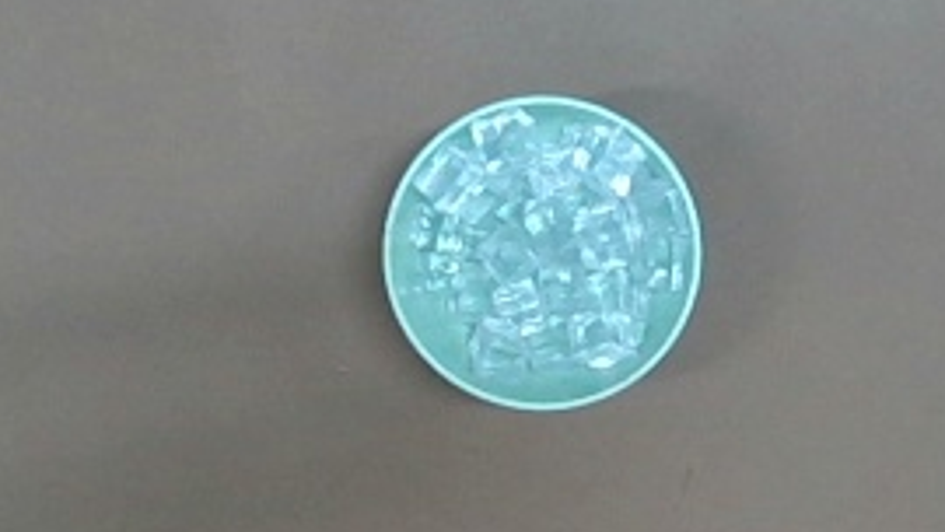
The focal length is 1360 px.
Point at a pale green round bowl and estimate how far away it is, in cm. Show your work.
Location: (428, 320)
Endpoints: (383, 253), (701, 253)
Apparent span = 701 − 383 = 318 px
Actual span ≈ 13.5 cm
Distance from the camera = focal length × actual span / apparent span = 1360 × 13.5 / 318 = 57.7 cm
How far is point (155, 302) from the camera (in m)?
0.63
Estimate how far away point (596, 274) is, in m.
0.59
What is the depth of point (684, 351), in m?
0.63
